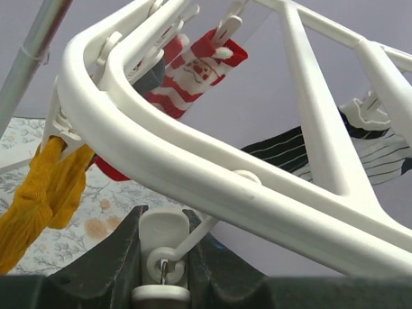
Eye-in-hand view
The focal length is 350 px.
What about the white clip located at x=166, y=236, within 10 millimeters of the jaw tips?
1. No 2. Yes
1. No
